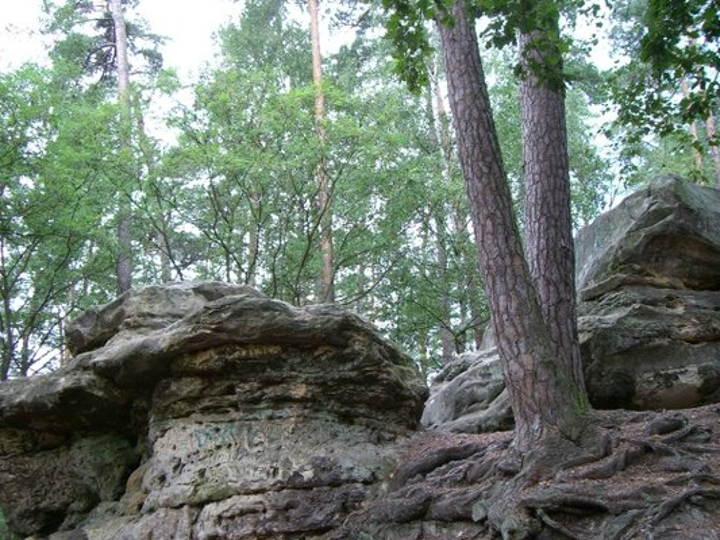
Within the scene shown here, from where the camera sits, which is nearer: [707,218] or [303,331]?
[303,331]

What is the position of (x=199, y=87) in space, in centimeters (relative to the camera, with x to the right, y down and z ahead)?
(-294, -335, 1193)

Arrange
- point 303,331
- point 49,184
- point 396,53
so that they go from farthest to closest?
point 49,184, point 303,331, point 396,53

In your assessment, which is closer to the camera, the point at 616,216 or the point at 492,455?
the point at 492,455

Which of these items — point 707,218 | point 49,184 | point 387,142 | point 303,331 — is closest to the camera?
point 303,331

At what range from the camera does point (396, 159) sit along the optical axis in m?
13.6

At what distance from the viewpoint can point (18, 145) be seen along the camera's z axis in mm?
9802

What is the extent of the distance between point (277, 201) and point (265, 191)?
505mm

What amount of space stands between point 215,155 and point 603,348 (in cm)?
741

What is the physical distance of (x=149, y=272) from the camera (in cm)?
1812

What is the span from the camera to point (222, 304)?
639 cm

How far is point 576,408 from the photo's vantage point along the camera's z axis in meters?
5.09

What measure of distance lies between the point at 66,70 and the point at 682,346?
12.5 m

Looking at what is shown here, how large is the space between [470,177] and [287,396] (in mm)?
2829

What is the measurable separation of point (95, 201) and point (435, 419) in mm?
7340

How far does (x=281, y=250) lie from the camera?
550 inches

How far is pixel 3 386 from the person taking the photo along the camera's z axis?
7748mm

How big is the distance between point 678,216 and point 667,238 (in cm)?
27

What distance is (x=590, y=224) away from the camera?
888 cm

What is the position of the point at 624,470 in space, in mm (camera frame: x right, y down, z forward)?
(1900, 1440, 4762)

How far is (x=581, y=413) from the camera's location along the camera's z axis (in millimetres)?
5136

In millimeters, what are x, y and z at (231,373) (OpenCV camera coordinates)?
(-1290, 1038, 6565)

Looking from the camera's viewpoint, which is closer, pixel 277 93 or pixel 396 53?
pixel 396 53
